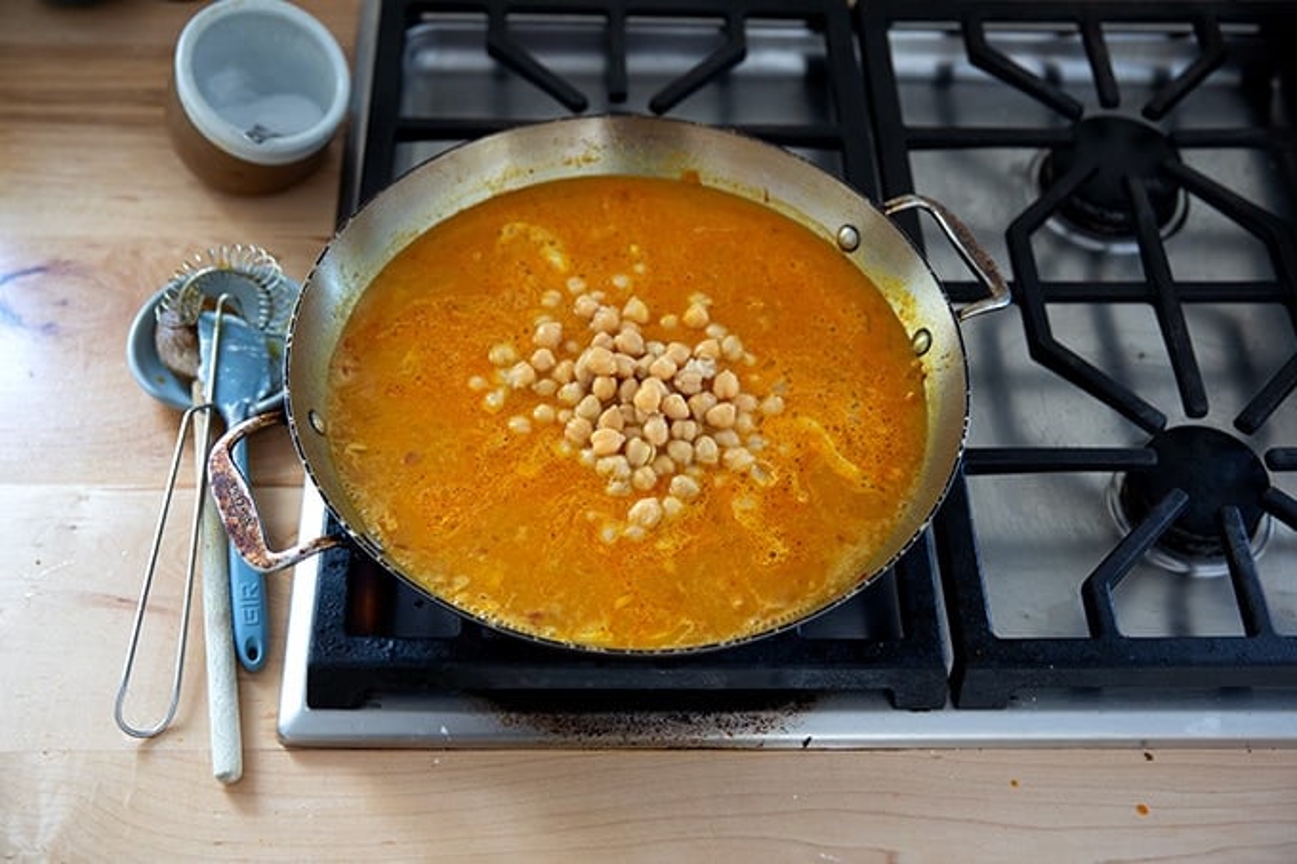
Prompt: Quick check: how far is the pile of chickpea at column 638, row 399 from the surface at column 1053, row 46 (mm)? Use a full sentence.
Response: Between the pile of chickpea at column 638, row 399 and the surface at column 1053, row 46, the distance is 390 mm.

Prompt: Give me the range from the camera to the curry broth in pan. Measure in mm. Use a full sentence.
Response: From where the picture was taken, the curry broth in pan is about 1030 mm away.

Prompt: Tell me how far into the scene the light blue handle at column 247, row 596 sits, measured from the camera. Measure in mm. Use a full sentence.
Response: From where the picture was taken, the light blue handle at column 247, row 596 is about 990 mm away.

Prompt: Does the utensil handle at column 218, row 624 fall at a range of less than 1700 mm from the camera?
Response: yes

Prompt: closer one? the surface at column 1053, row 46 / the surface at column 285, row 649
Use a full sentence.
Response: Looking at the surface at column 1053, row 46 and the surface at column 285, row 649, what sits nearer the lens is the surface at column 285, row 649.

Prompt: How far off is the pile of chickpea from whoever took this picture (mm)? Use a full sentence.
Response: The estimated depth of the pile of chickpea from the camera is 1027 mm.

